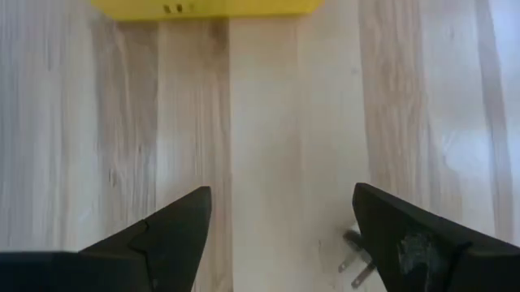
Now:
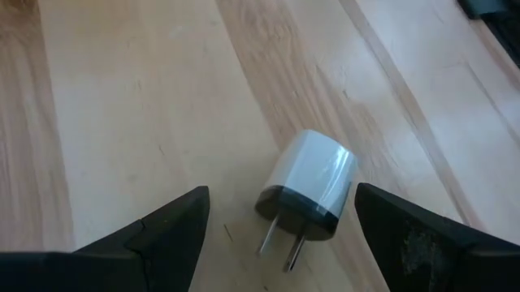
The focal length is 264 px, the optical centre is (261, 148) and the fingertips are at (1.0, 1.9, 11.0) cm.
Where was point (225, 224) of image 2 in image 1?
[319, 239]
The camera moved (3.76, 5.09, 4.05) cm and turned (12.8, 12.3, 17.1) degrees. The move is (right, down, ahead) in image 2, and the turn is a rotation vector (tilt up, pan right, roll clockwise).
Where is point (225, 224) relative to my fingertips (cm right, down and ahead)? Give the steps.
Match in image 1: (319, 239)
Lens distortion: small
Corrected for the turn = (319, 239) rotated by (-12.8, -12.3, -17.1) degrees = (300, 291)
Parallax in x = 300 - 225 = 75 px
Pixels from centre = 300 - 261 = 39 px
Depth = (focal length * move right - pixels from centre * move ahead) / parallax = (264 * 3.76 - 39 * 4.05) / 75 = (992.64 - 157.95) / 75 = 834.69 / 75 = 11.1 cm
Right of the camera = (x - centre x) * depth / focal length = (225 - 261) * 11.1 / 264 = -1.5 cm
Down from the camera = (y - centre y) * depth / focal length = (224 - 148) * 11.1 / 264 = 3.2 cm
From the fingertips = (right, down, depth) - fingertips = (-1.5, 3.2, 11.1) - (1.0, 1.9, 11.0) = (-2.5, 1.3, 0.1) cm
Would closing now pinch that exact spot? maybe
